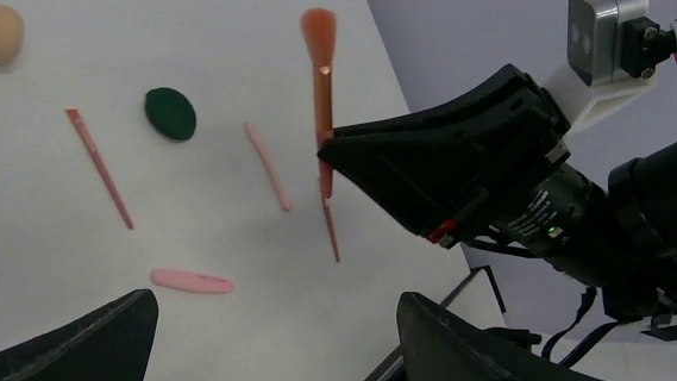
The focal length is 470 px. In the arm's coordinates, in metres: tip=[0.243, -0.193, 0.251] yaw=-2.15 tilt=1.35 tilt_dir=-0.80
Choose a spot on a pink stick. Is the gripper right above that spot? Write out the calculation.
Pink stick: pixel (249, 127)
Going straight down, the gripper lands at: (38, 363)
Gap right in the image: about 0.157 m
Gap up in the image: about 0.259 m
Image right, in the arm's axes = (cos(yaw), sin(yaw)) = (cos(-2.15), sin(-2.15)) = (-0.547, -0.837)
Image up, in the arm's axes = (-sin(yaw), cos(yaw)) = (0.837, -0.547)
Move = gap right * image right + gap up * image up = 0.157 * (-0.547, -0.837) + 0.259 * (0.837, -0.547) = (0.131, -0.273) m
Goal = tip + move = (0.243, -0.193) + (0.131, -0.273) = (0.374, -0.466) m
Distance to move = sqrt(0.131^2 + (-0.273)^2) = 0.303 m
Lined up (within 0.02 m)? 0.303 >= 0.02, so no
